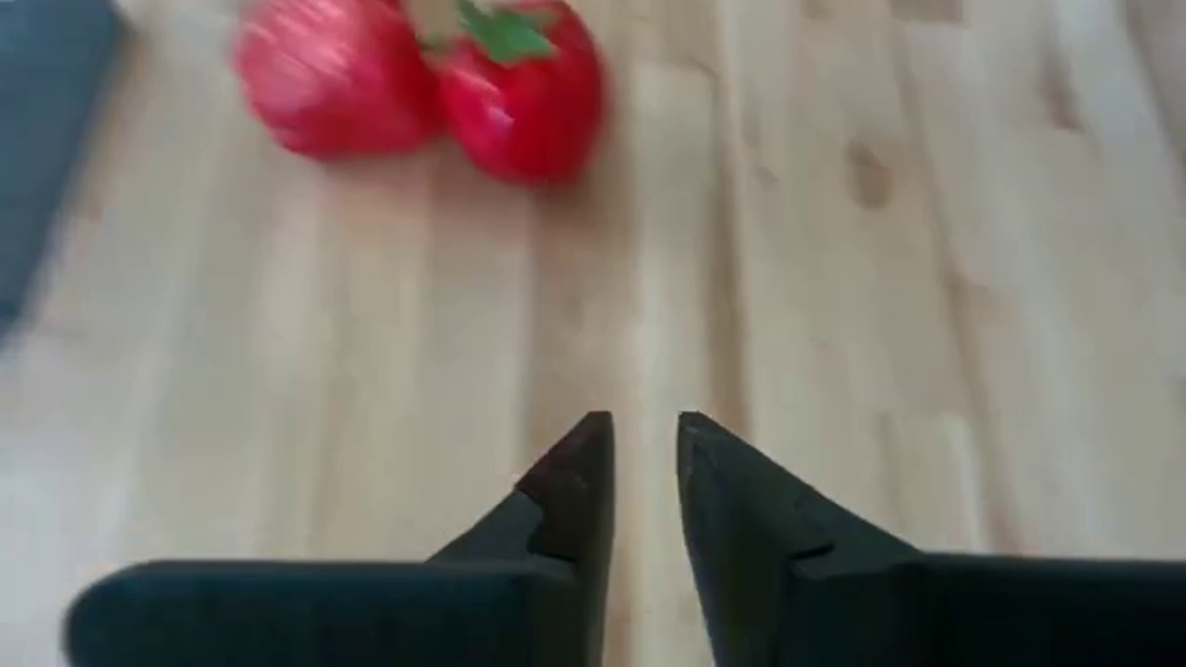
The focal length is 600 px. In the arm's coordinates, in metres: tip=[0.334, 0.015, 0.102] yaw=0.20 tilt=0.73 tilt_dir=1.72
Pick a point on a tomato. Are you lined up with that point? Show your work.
Tomato: at (336, 73)
Where the gripper would land if lowered vertically: (613, 510)
Gap right in the image ≈ -0.098 m
Gap up in the image ≈ 0.140 m
Image right, in the arm's axes = (cos(yaw), sin(yaw)) = (cos(0.20), sin(0.20)) = (0.980, 0.199)
Image up, in the arm's axes = (-sin(yaw), cos(yaw)) = (-0.199, 0.980)
Move = gap right × image right + gap up × image up = -0.098 × (0.980, 0.199) + 0.140 × (-0.199, 0.980) = (-0.124, 0.118) m
Target = tip + move = (0.334, 0.015) + (-0.124, 0.118) = (0.210, 0.133) m
Distance to move = √((-0.124)² + 0.118²) = 0.171 m
Lined up (within 0.02 m)? 0.171 ≥ 0.02, so no
